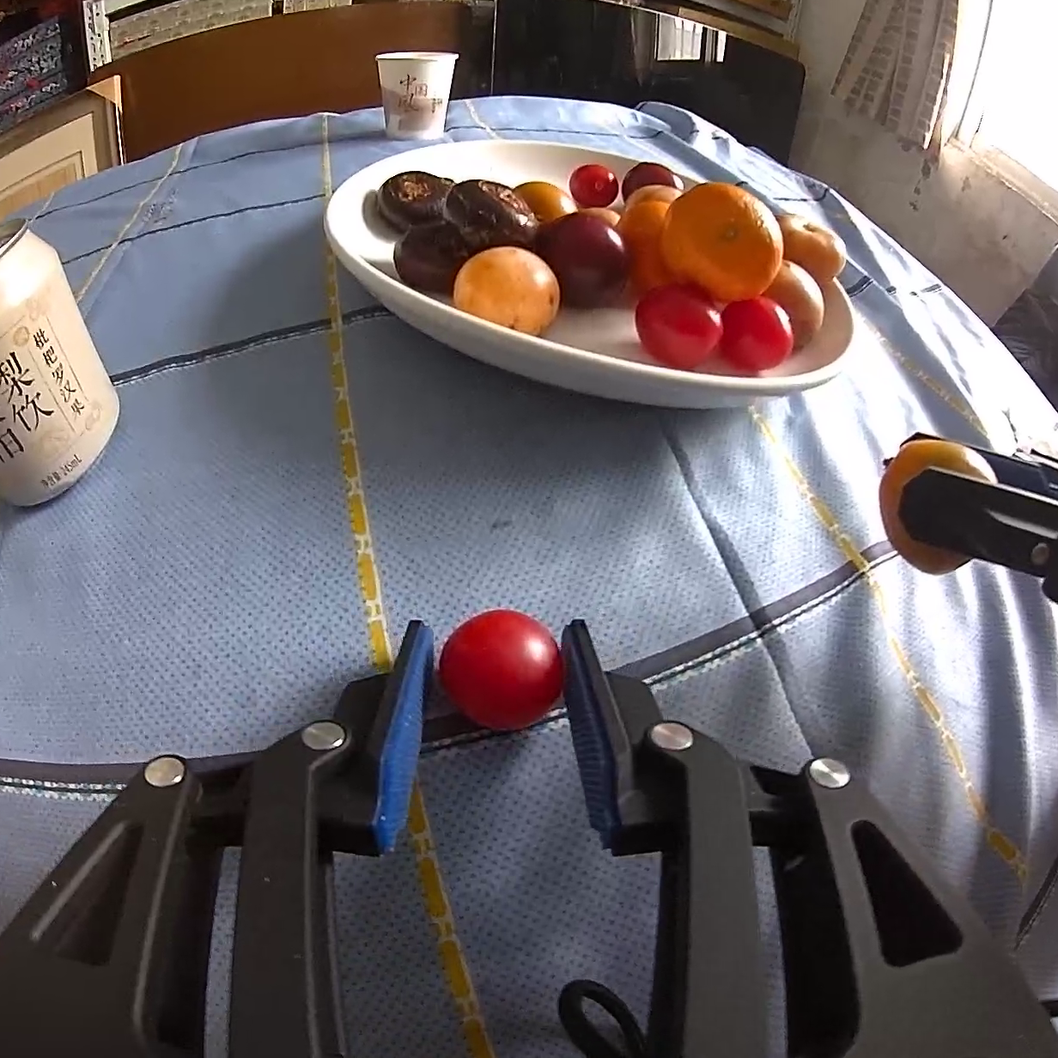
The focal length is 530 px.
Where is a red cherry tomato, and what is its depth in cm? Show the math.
Position in the image: (500, 667)
Edge pixels: (474, 615), (530, 726)
Span in pixels = sqrt((530 - 474)**2 + (726 - 615)**2) = 124 px
Real span ~ 2.7 cm
Distance from the camera = focal length * real span / span in pixels = 530 * 2.7 / 124 = 11.5 cm
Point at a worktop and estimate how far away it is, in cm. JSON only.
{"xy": [202, 543], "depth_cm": 14.1}
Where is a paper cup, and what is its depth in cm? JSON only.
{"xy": [416, 95], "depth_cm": 34.9}
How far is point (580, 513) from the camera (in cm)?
15.8
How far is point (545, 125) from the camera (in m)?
0.451
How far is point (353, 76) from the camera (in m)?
0.861
